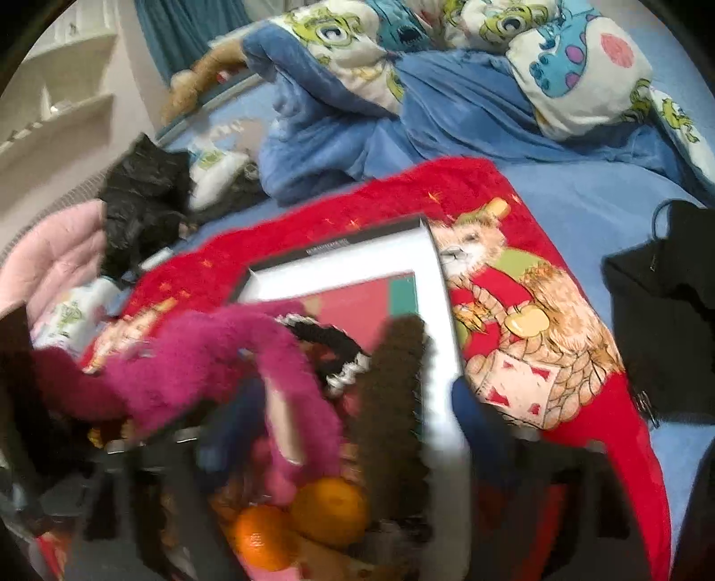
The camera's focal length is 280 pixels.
Depth-wise, the point at (346, 107) exceeds the point at (586, 238) by 300 millimetres.
Relative to the camera, the point at (358, 326) sits at a depth of 218 millimetres.
The distance between the lens and the point at (321, 81) is 442 millimetres.
Along the camera's viewing axis, the point at (307, 484) is 107 millimetres out.
